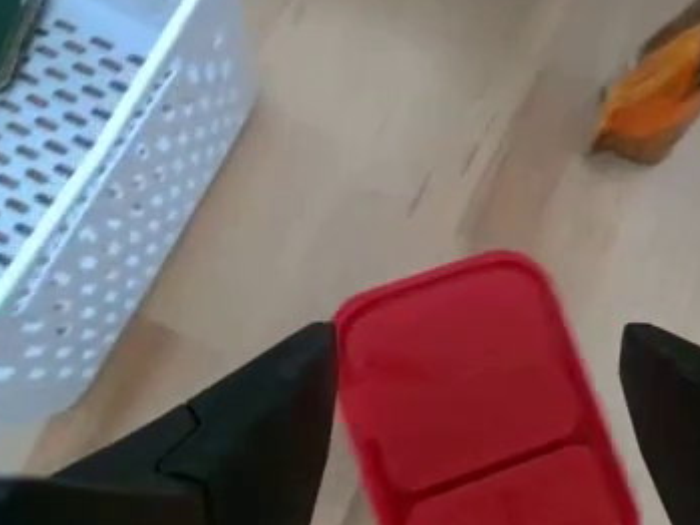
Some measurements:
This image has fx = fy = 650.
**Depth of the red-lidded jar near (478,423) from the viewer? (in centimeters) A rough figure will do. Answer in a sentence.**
From the viewpoint of this photo, the red-lidded jar near (478,423) is 12 cm away.

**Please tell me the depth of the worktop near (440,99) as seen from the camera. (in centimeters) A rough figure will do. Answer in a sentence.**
The distance between the camera and the worktop near (440,99) comes out to 22 cm.

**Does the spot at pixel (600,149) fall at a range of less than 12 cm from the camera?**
no

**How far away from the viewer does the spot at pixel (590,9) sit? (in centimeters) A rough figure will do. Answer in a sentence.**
Looking through the camera, the spot at pixel (590,9) is about 23 cm away.

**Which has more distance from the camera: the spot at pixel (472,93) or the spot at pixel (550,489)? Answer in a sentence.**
As for the spot at pixel (550,489) and the spot at pixel (472,93), the farther away is the spot at pixel (472,93).

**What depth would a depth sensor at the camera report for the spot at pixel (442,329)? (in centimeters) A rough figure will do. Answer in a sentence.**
The range from the camera to the spot at pixel (442,329) is 12 cm.

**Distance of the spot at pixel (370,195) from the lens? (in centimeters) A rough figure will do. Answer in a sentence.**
The distance from the camera to the spot at pixel (370,195) is 22 cm.

